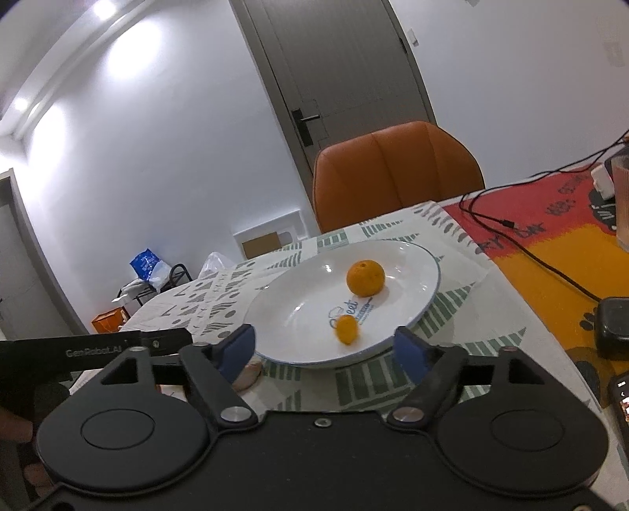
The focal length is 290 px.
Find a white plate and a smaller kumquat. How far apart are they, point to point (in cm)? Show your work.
White plate: pixel (299, 291), depth ≈ 36.3 cm
Smaller kumquat: pixel (347, 329), depth ≈ 25.8 cm
Difference across the image ≈ 5.7 cm
Depth difference = 36.3 - 25.8 = 10.5 cm
Distance = sqrt(difference across the image^2 + depth difference^2) = sqrt(5.7^2 + 10.5^2) = 11.9 cm
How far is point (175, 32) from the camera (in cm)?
130.5
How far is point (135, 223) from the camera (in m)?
1.83
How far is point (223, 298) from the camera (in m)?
0.45
